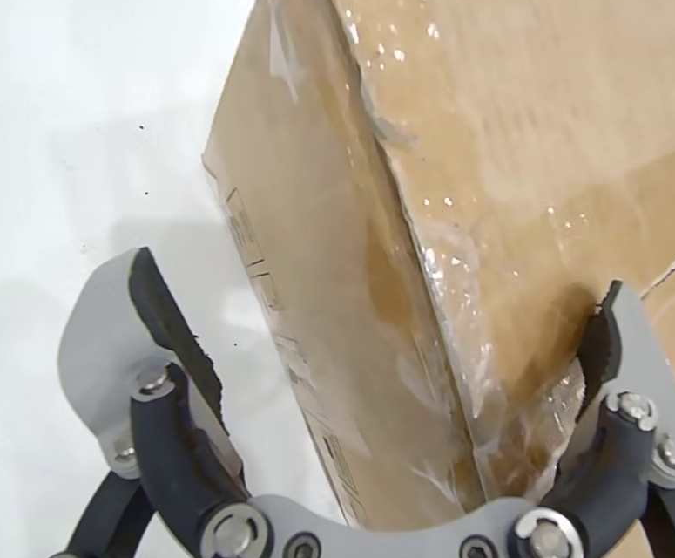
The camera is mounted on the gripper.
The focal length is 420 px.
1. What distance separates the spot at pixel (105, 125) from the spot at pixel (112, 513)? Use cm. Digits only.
18.9
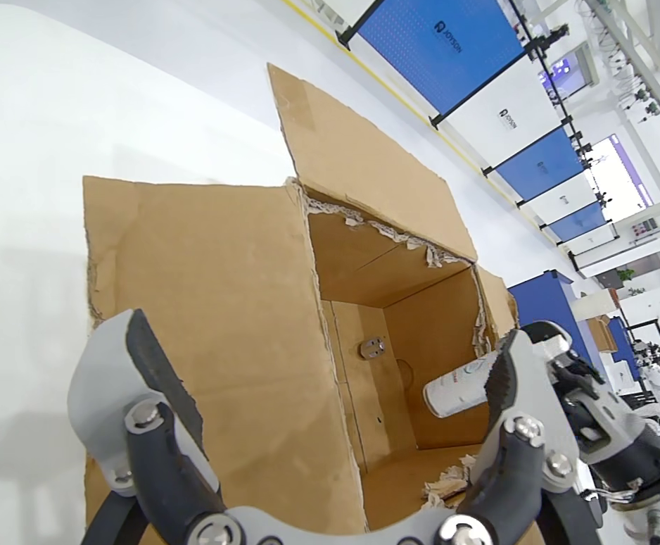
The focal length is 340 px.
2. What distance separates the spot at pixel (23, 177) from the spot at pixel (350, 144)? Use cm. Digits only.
26.4
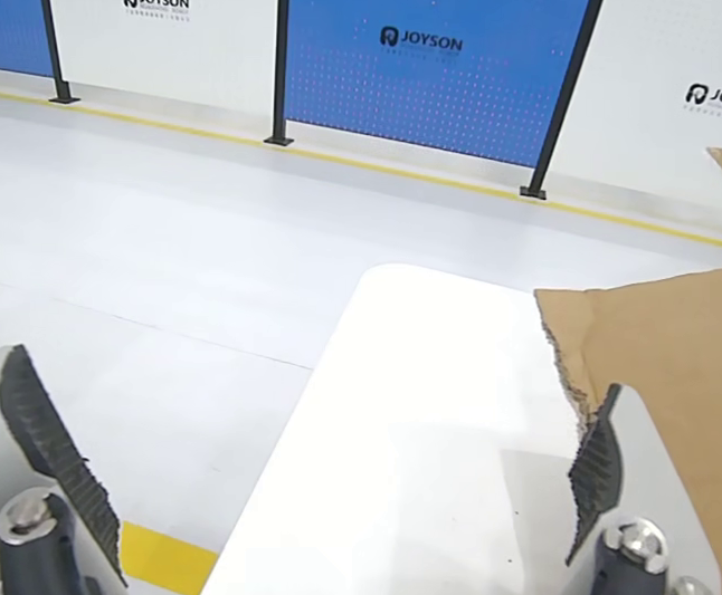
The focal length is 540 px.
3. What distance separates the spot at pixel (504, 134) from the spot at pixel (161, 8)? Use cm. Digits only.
196.2
